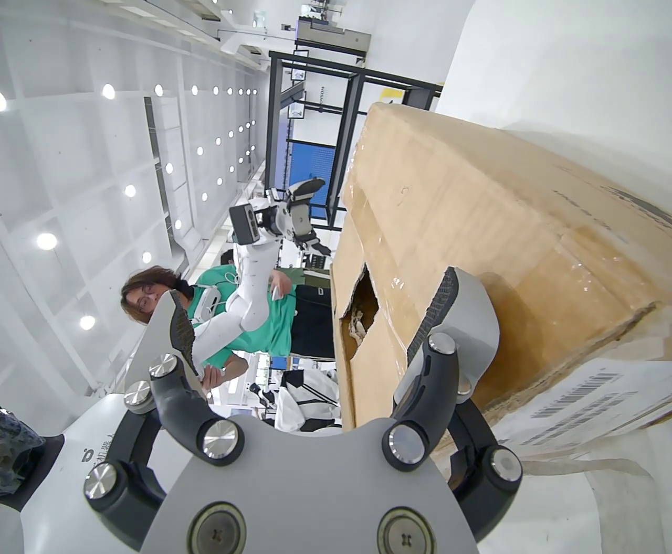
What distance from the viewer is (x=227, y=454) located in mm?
56

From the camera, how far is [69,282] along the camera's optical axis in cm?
301.5

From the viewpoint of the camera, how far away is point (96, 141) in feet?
10.026

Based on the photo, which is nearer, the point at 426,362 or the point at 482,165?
the point at 426,362

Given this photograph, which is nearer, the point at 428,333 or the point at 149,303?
the point at 428,333

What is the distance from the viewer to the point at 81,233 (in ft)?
10.102

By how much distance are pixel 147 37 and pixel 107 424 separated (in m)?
5.166

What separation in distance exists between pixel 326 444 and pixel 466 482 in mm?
42

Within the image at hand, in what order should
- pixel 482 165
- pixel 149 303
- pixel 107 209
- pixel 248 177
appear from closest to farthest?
pixel 482 165 < pixel 149 303 < pixel 107 209 < pixel 248 177

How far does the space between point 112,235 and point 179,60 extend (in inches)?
120.52

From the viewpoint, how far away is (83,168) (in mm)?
2977

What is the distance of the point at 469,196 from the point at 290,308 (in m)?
0.960

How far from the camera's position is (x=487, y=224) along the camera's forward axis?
0.098m

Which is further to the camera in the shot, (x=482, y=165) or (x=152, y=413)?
(x=482, y=165)

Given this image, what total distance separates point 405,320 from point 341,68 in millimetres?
1342

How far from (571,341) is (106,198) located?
14.877 ft

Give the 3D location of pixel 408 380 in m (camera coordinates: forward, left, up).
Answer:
(0.079, -0.027, -0.034)

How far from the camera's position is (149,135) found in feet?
12.537

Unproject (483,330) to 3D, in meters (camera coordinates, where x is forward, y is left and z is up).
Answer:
(0.077, -0.051, -0.019)

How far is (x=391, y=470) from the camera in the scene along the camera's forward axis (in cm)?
5.4

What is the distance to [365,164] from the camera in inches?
10.20

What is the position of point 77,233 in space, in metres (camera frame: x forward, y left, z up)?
(3.045, 3.030, 0.481)

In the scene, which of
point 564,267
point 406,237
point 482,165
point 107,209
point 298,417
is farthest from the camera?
point 107,209
